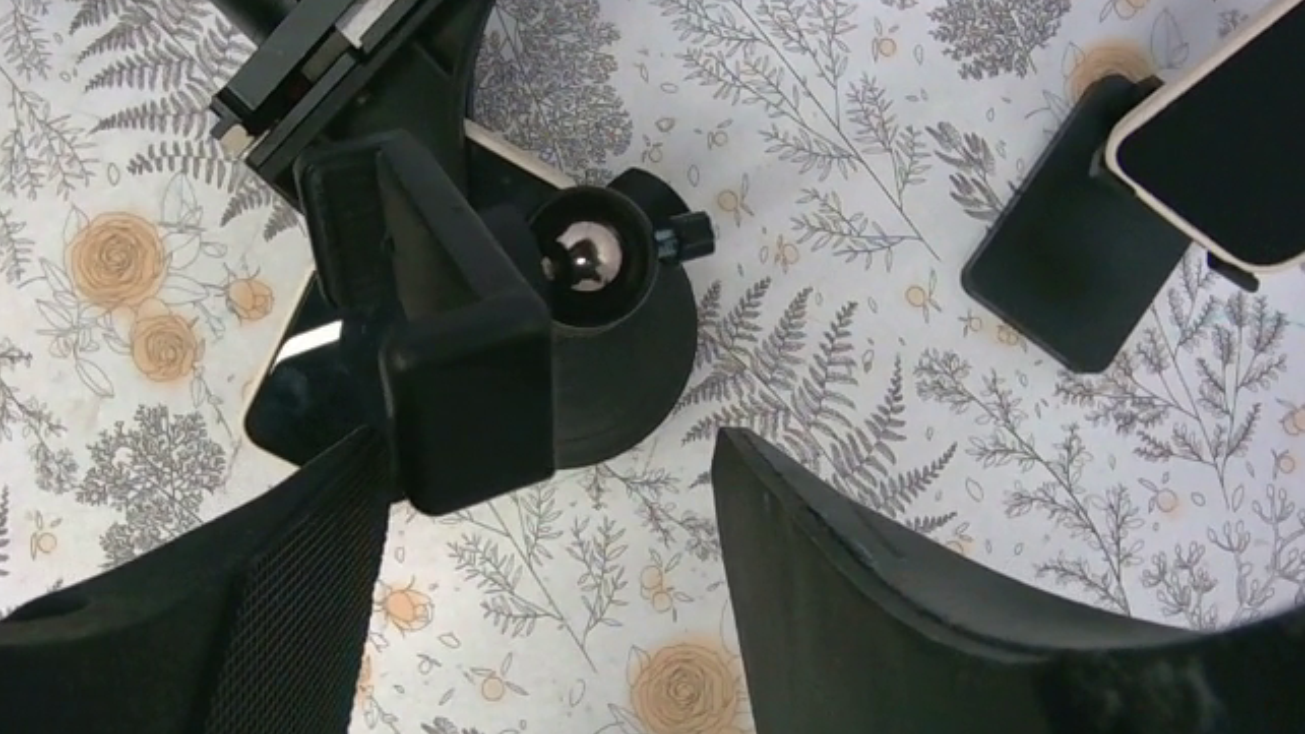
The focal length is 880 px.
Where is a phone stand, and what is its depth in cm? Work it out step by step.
Location: (1072, 265)
Opposite edges: (1033, 169), (1176, 266)
Size in the image = √((1176 - 1033)² + (266 - 169)²) = 173 px
True size ≈ 7.2 cm
Depth = focal length · true size / size in the image = 880 · 7.2 / 173 = 36.6 cm
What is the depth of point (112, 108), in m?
0.362
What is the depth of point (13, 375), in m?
0.353
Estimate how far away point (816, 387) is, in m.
0.363
